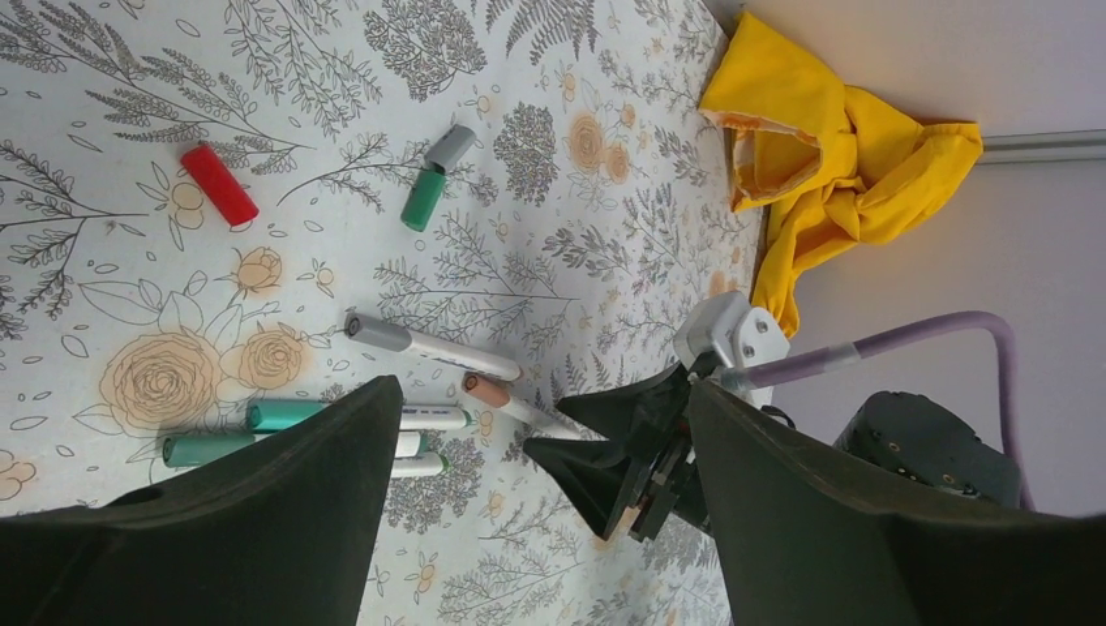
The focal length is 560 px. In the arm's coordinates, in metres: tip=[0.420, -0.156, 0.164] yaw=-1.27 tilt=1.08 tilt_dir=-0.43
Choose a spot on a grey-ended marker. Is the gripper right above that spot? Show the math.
Grey-ended marker: at (371, 331)
Spot straight below the gripper: (275, 326)
Gap right in the picture ≈ 0.040 m
Gap up in the picture ≈ -0.006 m
Picture right, in the arm's axes = (cos(yaw), sin(yaw)) = (cos(-1.27), sin(-1.27)) = (0.296, -0.955)
Picture up, in the arm's axes = (-sin(yaw), cos(yaw)) = (0.955, 0.296)
Move = gap right · picture right + gap up · picture up = 0.040 · (0.296, -0.955) + (-0.006) · (0.955, 0.296) = (0.006, -0.040) m
New position = tip + move = (0.420, -0.156) + (0.006, -0.040) = (0.426, -0.196) m
Distance to move = √(0.006² + (-0.040)²) = 0.040 m
Lined up (within 0.02 m)? 0.040 ≥ 0.02, so no
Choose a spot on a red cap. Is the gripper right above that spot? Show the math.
Red cap: at (201, 162)
Spot straight below the gripper: (275, 326)
Gap right in the picture ≈ -0.026 m
Gap up in the picture ≈ 0.068 m
Picture right, in the arm's axes = (cos(yaw), sin(yaw)) = (cos(-1.27), sin(-1.27)) = (0.296, -0.955)
Picture up, in the arm's axes = (-sin(yaw), cos(yaw)) = (0.955, 0.296)
Move = gap right · picture right + gap up · picture up = -0.026 · (0.296, -0.955) + 0.068 · (0.955, 0.296) = (0.057, 0.045) m
New position = tip + move = (0.420, -0.156) + (0.057, 0.045) = (0.477, -0.111) m
Distance to move = √(0.057² + 0.045²) = 0.073 m
Lined up (within 0.02 m)? 0.073 ≥ 0.02, so no
